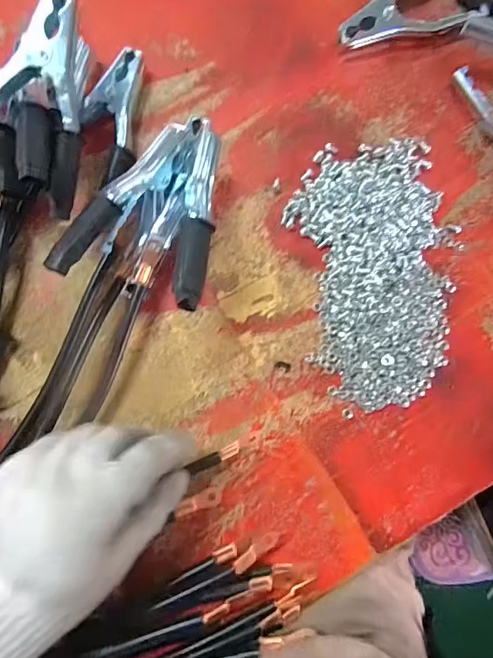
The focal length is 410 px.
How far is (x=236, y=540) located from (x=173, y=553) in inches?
1.90

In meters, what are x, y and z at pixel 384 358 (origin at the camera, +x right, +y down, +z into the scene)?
(0.112, 0.024, 0.334)

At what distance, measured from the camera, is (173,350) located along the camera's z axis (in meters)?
0.338

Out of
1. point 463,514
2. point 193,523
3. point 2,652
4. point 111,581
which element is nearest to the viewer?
point 2,652

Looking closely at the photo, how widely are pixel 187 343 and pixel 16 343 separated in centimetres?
13.6

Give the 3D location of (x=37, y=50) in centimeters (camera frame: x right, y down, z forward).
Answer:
(-13.9, -18.5, 27.0)

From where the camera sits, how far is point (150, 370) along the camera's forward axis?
33.6 centimetres

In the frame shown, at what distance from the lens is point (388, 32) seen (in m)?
0.357

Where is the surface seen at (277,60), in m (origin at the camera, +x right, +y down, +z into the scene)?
(0.028, -0.246, 0.368)

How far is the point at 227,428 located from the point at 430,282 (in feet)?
0.684

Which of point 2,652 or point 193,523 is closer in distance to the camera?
point 2,652

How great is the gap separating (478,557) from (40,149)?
2.506 ft

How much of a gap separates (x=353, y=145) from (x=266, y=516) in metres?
0.321

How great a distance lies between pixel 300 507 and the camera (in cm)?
32.8

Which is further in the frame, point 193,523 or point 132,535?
point 193,523

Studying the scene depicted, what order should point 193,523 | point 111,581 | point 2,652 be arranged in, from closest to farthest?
1. point 2,652
2. point 111,581
3. point 193,523

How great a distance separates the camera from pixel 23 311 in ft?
1.104

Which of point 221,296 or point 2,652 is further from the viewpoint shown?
point 221,296

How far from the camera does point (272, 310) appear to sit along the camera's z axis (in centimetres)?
34.4

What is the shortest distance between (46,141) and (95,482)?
22.4 centimetres

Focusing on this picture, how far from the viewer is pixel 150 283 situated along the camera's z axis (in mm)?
320

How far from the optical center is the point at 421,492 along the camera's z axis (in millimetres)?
332

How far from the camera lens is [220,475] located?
32.9 centimetres
